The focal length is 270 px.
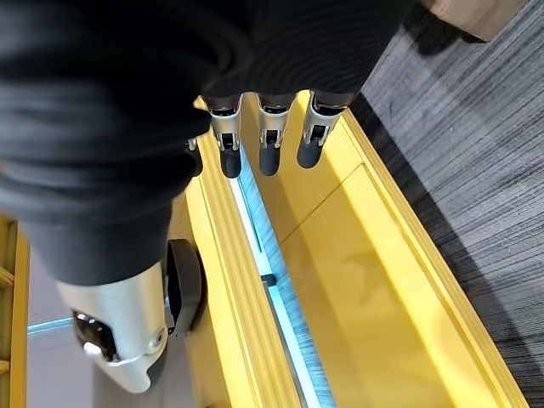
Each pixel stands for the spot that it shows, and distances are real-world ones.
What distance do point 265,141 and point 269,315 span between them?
20.9 cm

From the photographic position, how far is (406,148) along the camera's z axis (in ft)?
2.253

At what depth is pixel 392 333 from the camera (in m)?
0.542

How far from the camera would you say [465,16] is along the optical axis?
17.73 inches

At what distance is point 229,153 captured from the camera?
170 millimetres

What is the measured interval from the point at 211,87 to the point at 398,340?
1.979ft

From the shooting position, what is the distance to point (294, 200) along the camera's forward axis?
823 millimetres

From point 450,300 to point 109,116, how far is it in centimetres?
54.3

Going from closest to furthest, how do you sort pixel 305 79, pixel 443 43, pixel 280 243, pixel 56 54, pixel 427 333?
pixel 56 54 → pixel 305 79 → pixel 427 333 → pixel 443 43 → pixel 280 243

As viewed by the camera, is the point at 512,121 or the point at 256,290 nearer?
the point at 256,290

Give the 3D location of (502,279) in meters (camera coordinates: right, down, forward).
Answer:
(0.479, 0.122, 0.533)

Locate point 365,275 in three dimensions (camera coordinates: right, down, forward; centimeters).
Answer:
(23.1, 12.8, 59.1)

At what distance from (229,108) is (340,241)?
569 mm

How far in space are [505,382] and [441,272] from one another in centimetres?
17.2

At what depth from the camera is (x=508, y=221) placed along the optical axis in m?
0.513

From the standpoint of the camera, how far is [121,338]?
0.074 meters

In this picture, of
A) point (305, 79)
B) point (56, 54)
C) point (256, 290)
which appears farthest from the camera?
point (256, 290)

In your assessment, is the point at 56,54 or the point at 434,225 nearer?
the point at 56,54

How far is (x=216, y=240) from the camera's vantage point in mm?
333

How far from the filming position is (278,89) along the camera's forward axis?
84 millimetres

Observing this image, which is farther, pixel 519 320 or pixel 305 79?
pixel 519 320

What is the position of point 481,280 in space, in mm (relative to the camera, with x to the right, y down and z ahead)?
(465, 131, 568)

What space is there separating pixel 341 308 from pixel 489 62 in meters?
0.600
